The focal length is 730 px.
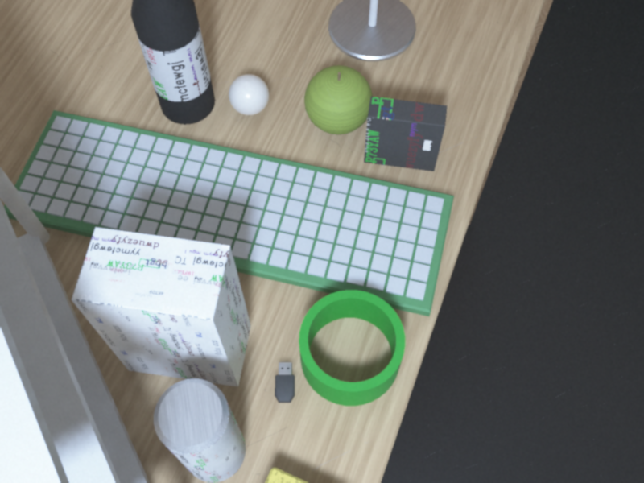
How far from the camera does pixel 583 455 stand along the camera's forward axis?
125.5cm

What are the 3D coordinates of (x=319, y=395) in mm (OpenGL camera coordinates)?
(-2, -138, -655)

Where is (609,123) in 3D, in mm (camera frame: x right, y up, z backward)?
(616, 252, -1568)

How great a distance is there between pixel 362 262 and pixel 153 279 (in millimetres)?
236

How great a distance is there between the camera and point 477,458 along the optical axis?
4.110 feet

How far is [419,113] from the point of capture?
0.697 m

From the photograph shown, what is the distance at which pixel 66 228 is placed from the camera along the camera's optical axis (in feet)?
2.365

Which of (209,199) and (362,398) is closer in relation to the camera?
(362,398)

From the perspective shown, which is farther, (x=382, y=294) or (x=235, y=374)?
(x=382, y=294)

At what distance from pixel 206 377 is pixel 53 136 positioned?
313 mm

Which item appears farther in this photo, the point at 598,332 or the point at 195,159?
the point at 598,332

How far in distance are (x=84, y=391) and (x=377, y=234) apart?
12.00 inches

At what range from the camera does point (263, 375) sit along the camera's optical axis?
665mm

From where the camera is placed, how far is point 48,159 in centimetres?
75.1

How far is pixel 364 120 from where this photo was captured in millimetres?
755

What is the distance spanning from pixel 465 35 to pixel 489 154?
0.165m

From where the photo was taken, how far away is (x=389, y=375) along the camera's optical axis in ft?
2.017
